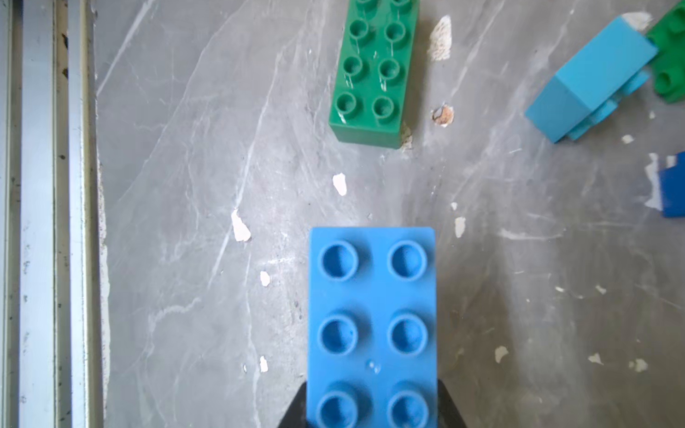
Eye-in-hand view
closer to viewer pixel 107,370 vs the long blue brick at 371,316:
the long blue brick at 371,316
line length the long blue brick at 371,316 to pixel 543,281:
106 mm
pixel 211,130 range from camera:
178 mm
